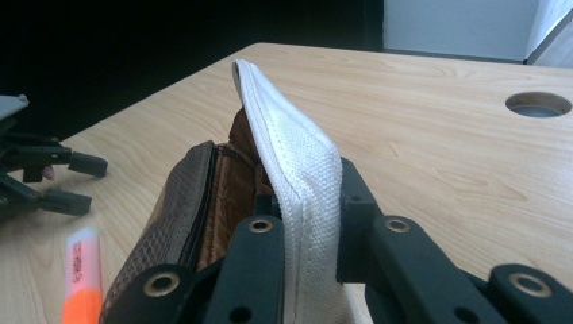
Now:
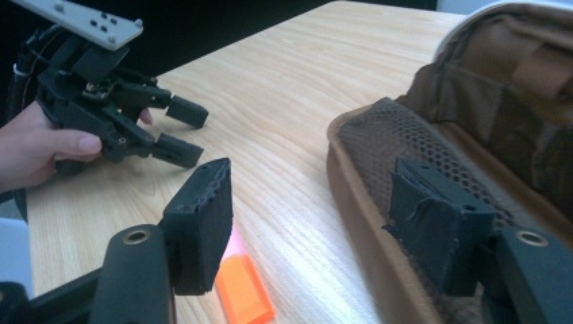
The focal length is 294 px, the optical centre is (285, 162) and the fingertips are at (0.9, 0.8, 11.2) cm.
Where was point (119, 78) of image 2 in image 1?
[12, 144]
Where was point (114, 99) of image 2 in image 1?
[7, 163]
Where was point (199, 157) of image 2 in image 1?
[89, 205]
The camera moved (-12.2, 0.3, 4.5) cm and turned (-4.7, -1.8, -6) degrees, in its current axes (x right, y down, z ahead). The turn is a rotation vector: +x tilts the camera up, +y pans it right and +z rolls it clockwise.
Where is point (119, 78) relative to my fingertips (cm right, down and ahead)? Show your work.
Same point in image 1: (12, 144)
Lens distortion: small
Without the rotation = (12, 144) rotated by (4.7, 1.8, 6) degrees = (30, 93)
Parallax in x = 30 - 119 = -89 px
Pixels from centre = 30 - 285 = -255 px
Depth = (focal length × move right - pixels from centre × move ahead) / parallax = (294 × (-12.2) - (-255) × 4.5) / (-89) = (-3586.8 - (-1147.5)) / (-89) = -2439.3 / (-89) = 27.4 cm
Right of the camera = (x - centre x) × depth / focal length = (119 - 285) × 27.4 / 294 = -15.5 cm
Down from the camera = (y - centre y) × depth / focal length = (78 - 162) × 27.4 / 294 = -7.8 cm
Offset = (right, down, depth) - fingertips = (-15.5, -7.8, 27.4) - (0.9, 0.8, 11.2) = (-16.4, -8.6, 16.2) cm
Between the fingers? no
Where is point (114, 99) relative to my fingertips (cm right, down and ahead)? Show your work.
Same point in image 1: (7, 163)
Lens distortion: small
Without the rotation = (7, 163) rotated by (4.7, 1.8, 6) degrees = (25, 111)
Parallax in x = 25 - 114 = -89 px
Pixels from centre = 25 - 285 = -260 px
Depth = (focal length × move right - pixels from centre × move ahead) / parallax = (294 × (-12.2) - (-260) × 4.5) / (-89) = (-3586.8 - (-1170)) / (-89) = -2416.8 / (-89) = 27.2 cm
Right of the camera ≈ -16.0 cm
Down from the camera ≈ -5.9 cm
Offset = (right, down, depth) - fingertips = (-16.0, -5.9, 27.2) - (0.9, 0.8, 11.2) = (-16.9, -6.7, 16.0) cm
Between the fingers? no
